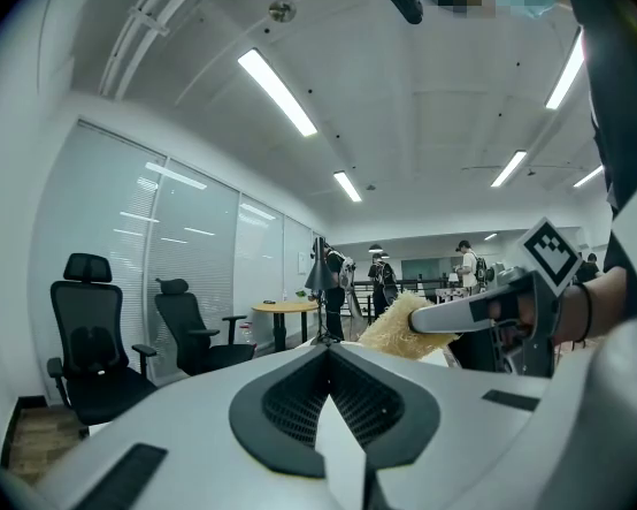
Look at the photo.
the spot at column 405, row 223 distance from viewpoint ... 442 cm
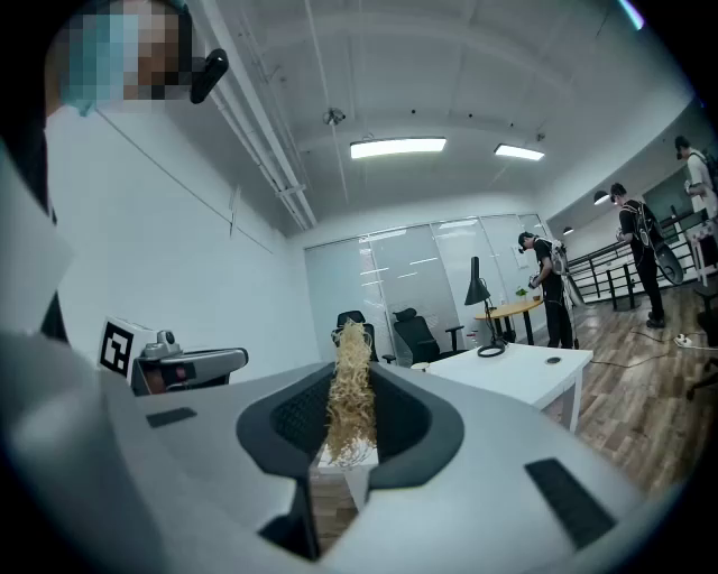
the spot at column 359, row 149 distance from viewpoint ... 165 cm
